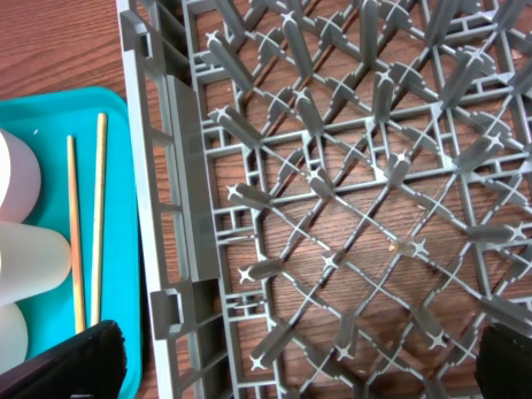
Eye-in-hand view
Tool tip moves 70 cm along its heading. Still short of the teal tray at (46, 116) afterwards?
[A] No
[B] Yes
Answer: A
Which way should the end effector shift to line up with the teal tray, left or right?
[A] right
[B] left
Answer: B
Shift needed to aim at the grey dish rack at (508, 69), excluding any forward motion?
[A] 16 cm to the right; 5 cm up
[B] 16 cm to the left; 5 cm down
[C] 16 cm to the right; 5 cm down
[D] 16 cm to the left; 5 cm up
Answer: A
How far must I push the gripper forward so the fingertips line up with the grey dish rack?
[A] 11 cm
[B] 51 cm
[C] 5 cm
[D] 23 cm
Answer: D
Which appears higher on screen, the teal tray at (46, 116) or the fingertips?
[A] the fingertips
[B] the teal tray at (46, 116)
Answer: B
